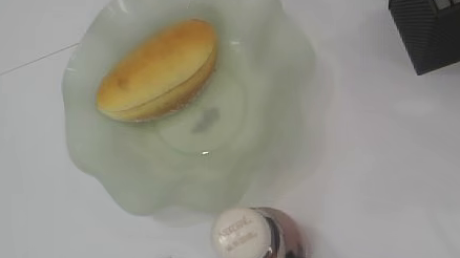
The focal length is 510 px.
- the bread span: 5in
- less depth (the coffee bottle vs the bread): the coffee bottle
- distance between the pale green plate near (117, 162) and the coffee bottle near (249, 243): 8in
